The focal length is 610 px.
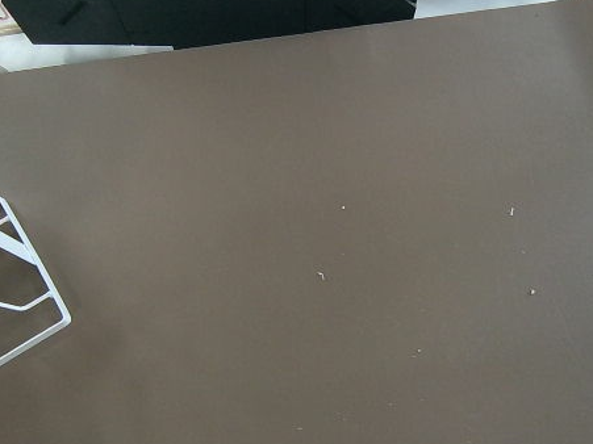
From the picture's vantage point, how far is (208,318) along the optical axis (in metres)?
0.51

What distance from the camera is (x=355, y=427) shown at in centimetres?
48.0

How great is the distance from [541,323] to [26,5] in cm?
55.5

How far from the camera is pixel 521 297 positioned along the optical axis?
50.8 cm

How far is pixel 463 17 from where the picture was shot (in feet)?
1.92

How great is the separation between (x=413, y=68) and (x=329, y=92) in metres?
0.08

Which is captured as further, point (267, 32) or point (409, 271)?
point (267, 32)

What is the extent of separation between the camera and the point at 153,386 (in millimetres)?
491

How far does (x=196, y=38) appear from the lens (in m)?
0.64

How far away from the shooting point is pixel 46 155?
1.800 ft

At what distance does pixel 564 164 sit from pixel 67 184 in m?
0.44

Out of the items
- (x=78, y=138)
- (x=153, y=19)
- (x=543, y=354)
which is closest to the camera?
(x=543, y=354)

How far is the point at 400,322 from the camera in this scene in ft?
1.65

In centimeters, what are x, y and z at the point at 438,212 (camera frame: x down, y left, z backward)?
(-0.9, -12.4, -53.0)

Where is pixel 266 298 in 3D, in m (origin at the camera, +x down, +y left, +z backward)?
(0.064, 0.025, -0.510)

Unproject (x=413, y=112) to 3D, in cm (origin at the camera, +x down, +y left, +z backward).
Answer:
(-10.1, -10.7, -55.8)

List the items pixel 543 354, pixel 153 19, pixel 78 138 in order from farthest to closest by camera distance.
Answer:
pixel 153 19, pixel 78 138, pixel 543 354

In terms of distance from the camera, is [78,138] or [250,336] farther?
[78,138]

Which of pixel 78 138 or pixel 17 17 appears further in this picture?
pixel 17 17

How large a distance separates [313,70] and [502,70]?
0.583ft

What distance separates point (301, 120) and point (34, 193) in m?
0.24

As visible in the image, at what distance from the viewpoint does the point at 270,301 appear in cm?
50.9

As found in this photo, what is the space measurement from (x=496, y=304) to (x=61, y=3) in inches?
19.21
